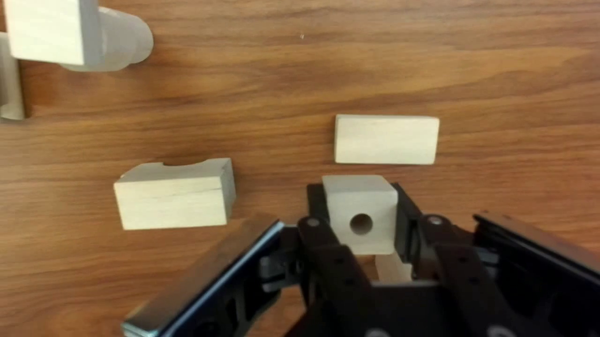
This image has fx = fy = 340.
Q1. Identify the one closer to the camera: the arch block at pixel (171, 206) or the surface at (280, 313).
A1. the arch block at pixel (171, 206)

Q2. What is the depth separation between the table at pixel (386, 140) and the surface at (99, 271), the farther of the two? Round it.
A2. ~5 cm

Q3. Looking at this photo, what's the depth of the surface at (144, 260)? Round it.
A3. ~25 cm

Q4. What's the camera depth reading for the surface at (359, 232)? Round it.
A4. ~15 cm

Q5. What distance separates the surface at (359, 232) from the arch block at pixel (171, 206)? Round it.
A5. ~10 cm

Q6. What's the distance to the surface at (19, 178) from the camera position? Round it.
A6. ~23 cm

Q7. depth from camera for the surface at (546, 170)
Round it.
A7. ~22 cm

